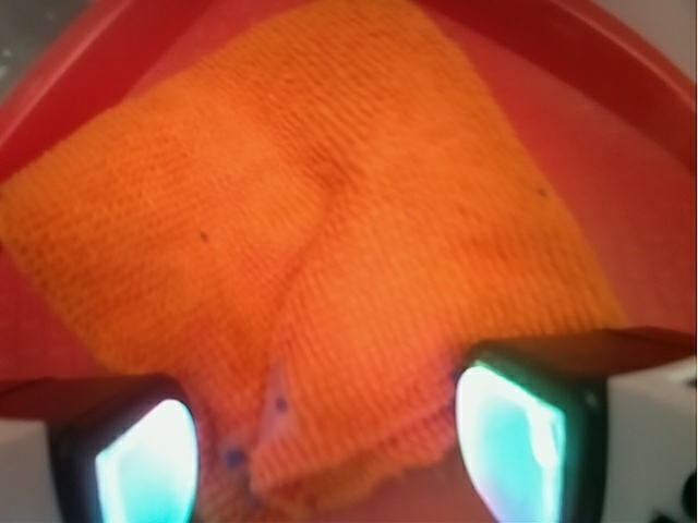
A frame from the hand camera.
Q1. is the camera less than 5.7 centimeters away from the spot at pixel (545, 94)
Reply YES or NO.
A1. NO

Q2. the spot at pixel (573, 142) further than 6 centimeters from cam
Reply YES or NO.
A2. YES

Q3. Depth estimate for the spot at pixel (662, 76), please.
A3. 7.6 centimeters

Q4. Depth reading at the spot at pixel (194, 38)?
A4. 9.7 centimeters

Q5. Along the viewing direction, how far away is the spot at pixel (145, 62)?
A5. 9.5 centimeters

